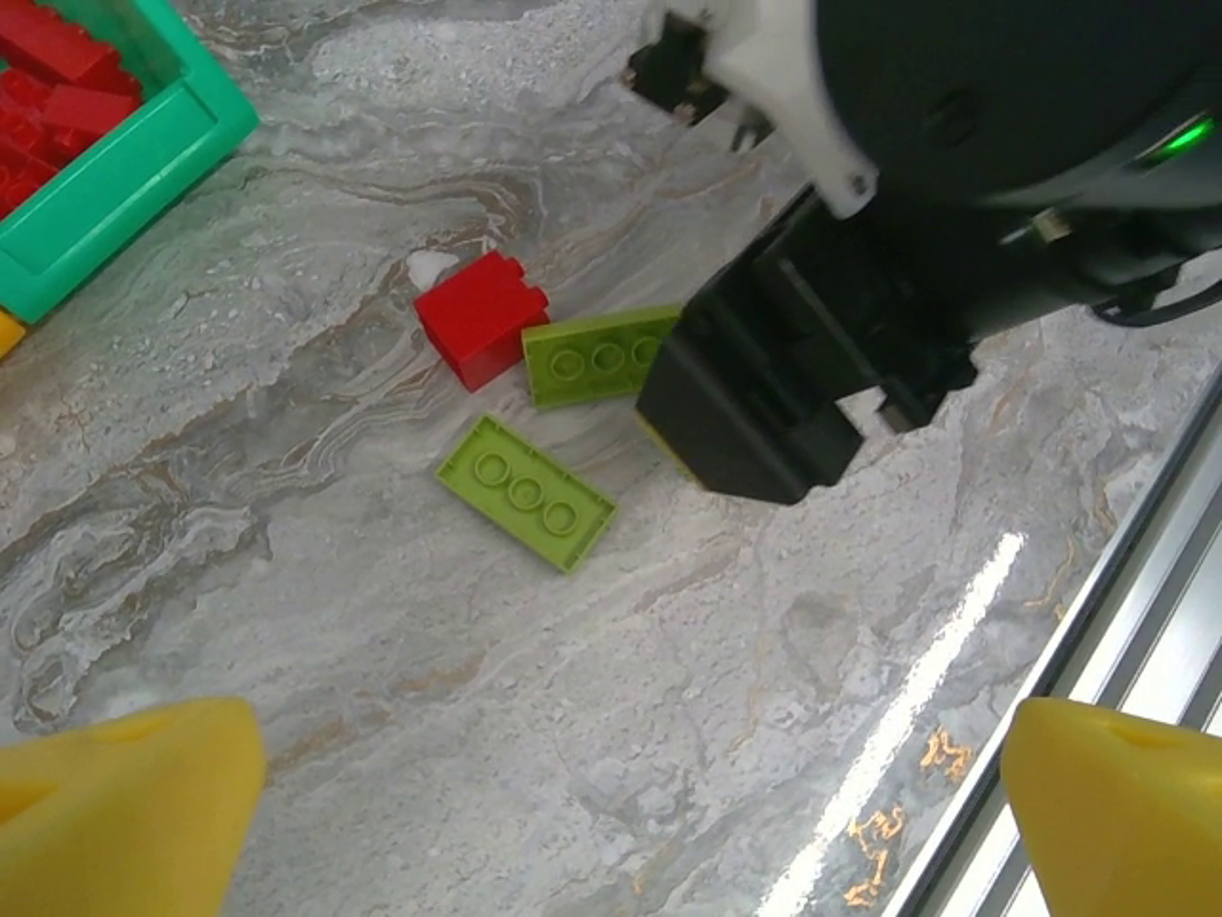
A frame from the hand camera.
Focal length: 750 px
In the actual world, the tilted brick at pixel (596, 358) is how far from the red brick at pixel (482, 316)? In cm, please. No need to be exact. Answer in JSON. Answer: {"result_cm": 5}
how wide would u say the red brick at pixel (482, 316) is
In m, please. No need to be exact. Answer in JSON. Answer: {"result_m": 0.04}
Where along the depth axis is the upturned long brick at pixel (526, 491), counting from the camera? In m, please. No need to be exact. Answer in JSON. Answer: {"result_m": 0.29}
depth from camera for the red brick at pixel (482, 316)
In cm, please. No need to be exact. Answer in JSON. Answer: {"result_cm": 28}
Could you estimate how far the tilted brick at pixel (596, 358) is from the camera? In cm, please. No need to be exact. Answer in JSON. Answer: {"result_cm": 29}
